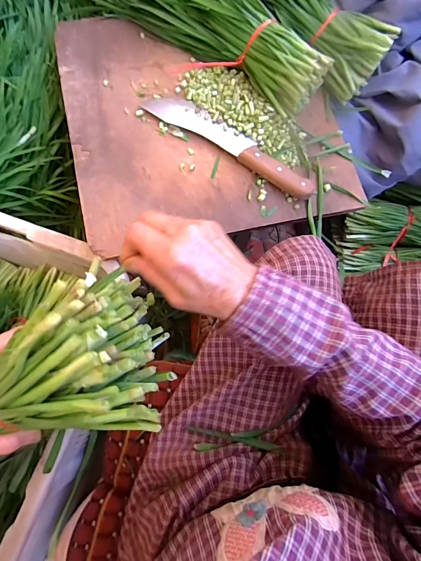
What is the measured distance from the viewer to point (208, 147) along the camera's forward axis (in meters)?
0.498

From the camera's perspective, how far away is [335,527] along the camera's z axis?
0.251 metres

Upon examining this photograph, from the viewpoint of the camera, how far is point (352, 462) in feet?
1.314

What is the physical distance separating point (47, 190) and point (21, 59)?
23.7 centimetres

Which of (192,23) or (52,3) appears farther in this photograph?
(52,3)

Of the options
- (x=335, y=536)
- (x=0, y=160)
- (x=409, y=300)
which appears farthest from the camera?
(x=0, y=160)

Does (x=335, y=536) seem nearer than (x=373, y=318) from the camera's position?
Yes

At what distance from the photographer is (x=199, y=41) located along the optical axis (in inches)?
20.10

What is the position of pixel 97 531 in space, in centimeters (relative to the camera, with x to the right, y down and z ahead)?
(-15.8, 35.0, 44.5)

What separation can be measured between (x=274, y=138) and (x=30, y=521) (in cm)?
61.1

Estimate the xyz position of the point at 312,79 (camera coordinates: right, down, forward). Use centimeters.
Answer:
(15.0, -29.5, 47.0)

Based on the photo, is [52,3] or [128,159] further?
[52,3]

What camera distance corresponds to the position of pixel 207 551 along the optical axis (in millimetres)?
279

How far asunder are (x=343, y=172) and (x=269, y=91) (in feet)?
0.553

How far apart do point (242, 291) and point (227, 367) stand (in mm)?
186

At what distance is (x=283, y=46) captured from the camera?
45.7cm

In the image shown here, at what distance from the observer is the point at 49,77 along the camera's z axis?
606 mm

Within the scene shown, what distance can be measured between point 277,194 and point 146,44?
34.6 cm

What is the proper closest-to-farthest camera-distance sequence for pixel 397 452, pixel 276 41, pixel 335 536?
pixel 335 536 → pixel 397 452 → pixel 276 41

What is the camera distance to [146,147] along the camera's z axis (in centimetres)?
49.0

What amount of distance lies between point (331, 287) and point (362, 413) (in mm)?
154

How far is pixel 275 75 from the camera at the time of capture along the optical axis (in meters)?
0.467

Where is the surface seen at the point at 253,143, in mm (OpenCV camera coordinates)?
(66, -212, 494)
